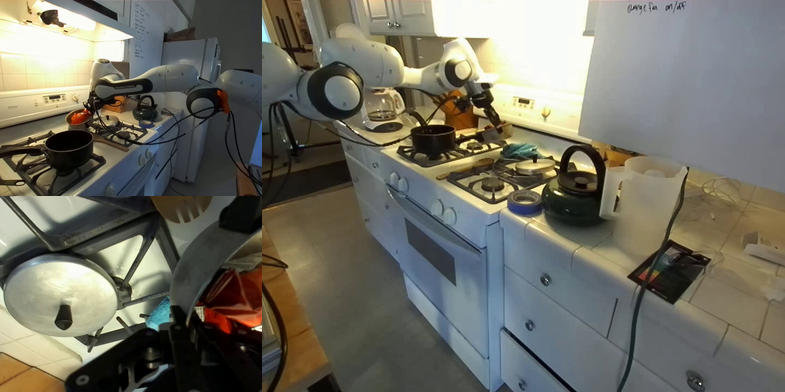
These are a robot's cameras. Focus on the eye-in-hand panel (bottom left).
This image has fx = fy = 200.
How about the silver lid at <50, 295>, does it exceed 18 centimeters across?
no
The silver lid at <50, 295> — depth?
The depth is 26.7 centimeters.
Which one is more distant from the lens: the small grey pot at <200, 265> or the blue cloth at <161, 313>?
the blue cloth
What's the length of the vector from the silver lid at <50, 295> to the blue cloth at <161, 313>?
About 15.7 centimeters, straight-line.
